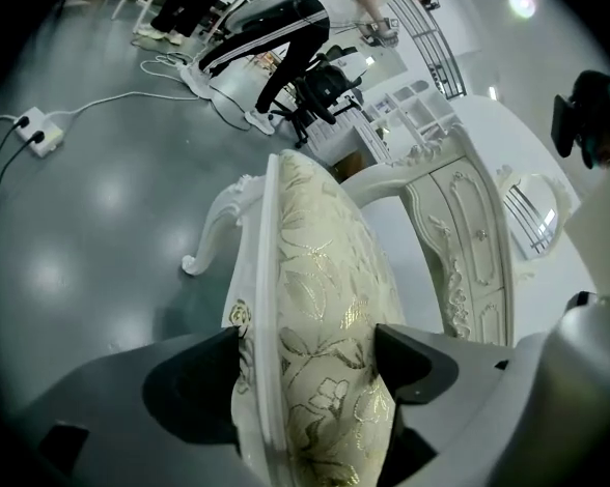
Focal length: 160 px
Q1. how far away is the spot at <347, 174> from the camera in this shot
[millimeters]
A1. Depth: 2520 mm.

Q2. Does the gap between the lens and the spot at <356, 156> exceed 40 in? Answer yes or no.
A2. yes

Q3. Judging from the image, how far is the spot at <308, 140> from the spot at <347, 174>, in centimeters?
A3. Estimated: 99.1 cm.

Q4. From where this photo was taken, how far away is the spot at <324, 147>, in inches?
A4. The camera is 68.8 in from the spot at <324, 147>.

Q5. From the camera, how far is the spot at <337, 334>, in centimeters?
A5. It's 6.5 cm away.

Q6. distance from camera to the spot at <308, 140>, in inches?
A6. 71.3 in from the camera.

